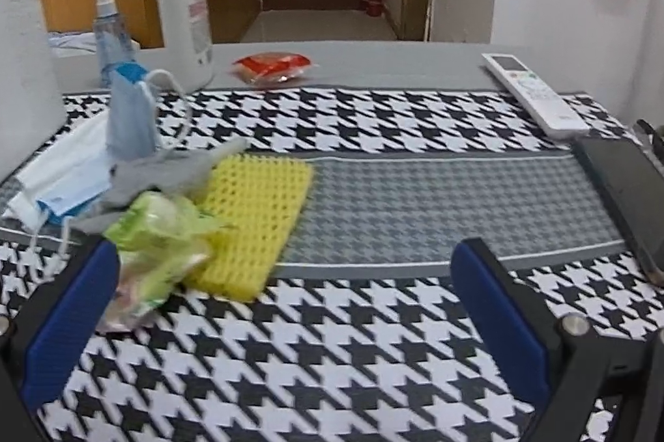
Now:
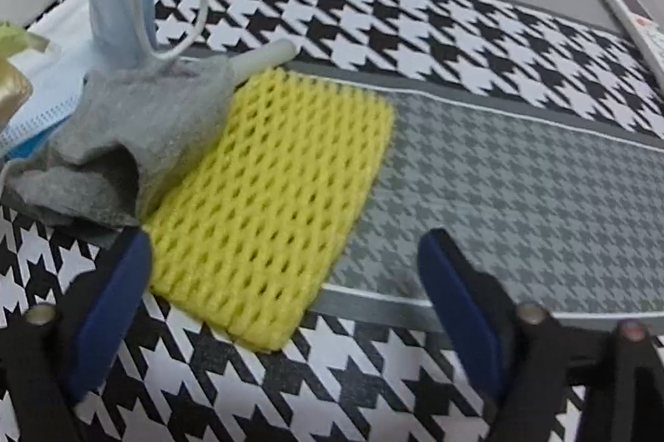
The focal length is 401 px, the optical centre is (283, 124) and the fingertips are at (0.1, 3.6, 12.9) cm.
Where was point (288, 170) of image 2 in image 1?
[249, 207]
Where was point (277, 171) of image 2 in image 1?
[243, 208]
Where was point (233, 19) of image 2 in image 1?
[201, 131]
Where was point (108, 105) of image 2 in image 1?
[137, 175]
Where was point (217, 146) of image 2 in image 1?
[204, 199]
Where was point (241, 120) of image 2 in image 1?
[217, 184]
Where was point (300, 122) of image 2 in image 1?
[253, 181]
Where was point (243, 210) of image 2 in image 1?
[224, 230]
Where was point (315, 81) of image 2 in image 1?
[261, 159]
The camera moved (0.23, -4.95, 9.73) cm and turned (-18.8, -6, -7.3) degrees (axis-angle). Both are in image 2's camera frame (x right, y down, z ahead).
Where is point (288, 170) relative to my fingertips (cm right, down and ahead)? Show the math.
Same point in image 1: (249, 207)
Lens distortion: small
Without the rotation = (249, 207) rotated by (18.8, 6, 7.3) degrees = (290, 72)
Parallax in y = 72 − 170 = -98 px
Pixels from centre = 72 − 124 = -52 px
Depth = (focal length × move down − pixels from centre × move ahead) / parallax = (401 × (-4.95) − (-52) × 9.73) / (-98) = (-1984.95 − (-505.96)) / (-98) = -1478.99 / (-98) = 15.1 cm
Right of the camera = (x − centre x) × depth / focal length = (288 − 283) × 15.1 / 401 = 0.2 cm
Down from the camera = (y − centre y) × depth / focal length = (170 − 124) × 15.1 / 401 = 1.7 cm
From the fingertips = (right, down, depth) − fingertips = (0.2, 1.7, 15.1) − (0.1, 3.6, 12.9) = (0.1, -1.9, 2.2) cm
Would the fingertips close on that exact spot? no
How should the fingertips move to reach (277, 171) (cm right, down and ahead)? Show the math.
Same point in image 1: (243, 208)
Lens distortion: small
Without the rotation = (243, 208) rotated by (18.8, 6, 7.3) degrees = (284, 72)
Parallax in y = 72 − 171 = -99 px
Pixels from centre = 72 − 124 = -52 px
Depth = (focal length × move down − pixels from centre × move ahead) / parallax = (401 × (-4.95) − (-52) × 9.73) / (-99) = (-1984.95 − (-505.96)) / (-99) = -1478.99 / (-99) = 14.9 cm
Right of the camera = (x − centre x) × depth / focal length = (277 − 283) × 14.9 / 401 = -0.2 cm
Down from the camera = (y − centre y) × depth / focal length = (171 − 124) × 14.9 / 401 = 1.7 cm
From the fingertips = (right, down, depth) − fingertips = (-0.2, 1.7, 14.9) − (0.1, 3.6, 12.9) = (-0.3, -1.9, 2.0) cm
Would the fingertips close on that exact spot? no
